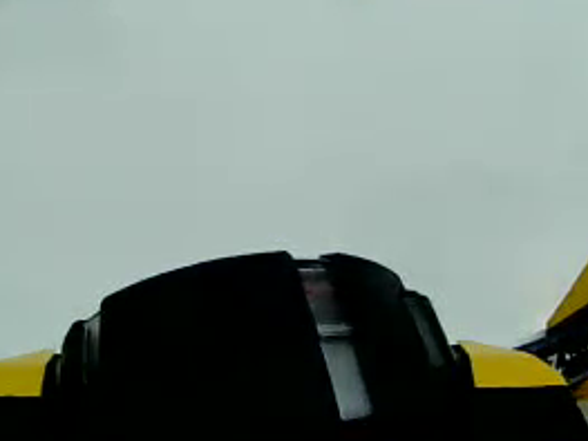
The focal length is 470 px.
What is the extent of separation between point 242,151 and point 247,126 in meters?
0.02

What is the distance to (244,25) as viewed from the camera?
0.30 metres

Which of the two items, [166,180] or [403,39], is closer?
[166,180]

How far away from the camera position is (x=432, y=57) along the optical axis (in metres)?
0.30

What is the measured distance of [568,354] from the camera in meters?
0.15

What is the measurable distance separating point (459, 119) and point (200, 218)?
0.16 meters

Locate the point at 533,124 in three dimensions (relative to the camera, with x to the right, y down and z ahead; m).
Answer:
(0.152, -0.054, 0.268)

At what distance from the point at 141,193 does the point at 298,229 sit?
0.07 metres

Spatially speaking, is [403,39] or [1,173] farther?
[403,39]

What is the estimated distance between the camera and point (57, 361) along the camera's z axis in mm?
95

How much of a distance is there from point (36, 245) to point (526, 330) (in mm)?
198

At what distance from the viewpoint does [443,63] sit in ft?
0.98

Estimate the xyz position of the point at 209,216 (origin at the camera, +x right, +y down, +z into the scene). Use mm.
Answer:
(-35, -1, 193)

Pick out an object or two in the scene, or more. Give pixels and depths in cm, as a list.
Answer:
- black tape measure case [249, 397]: 7.2 cm

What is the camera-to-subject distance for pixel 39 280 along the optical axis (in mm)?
160

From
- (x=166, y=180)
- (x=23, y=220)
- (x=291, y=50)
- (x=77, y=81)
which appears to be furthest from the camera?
(x=291, y=50)

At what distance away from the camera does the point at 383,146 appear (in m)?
0.23

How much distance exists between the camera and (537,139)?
0.26 meters
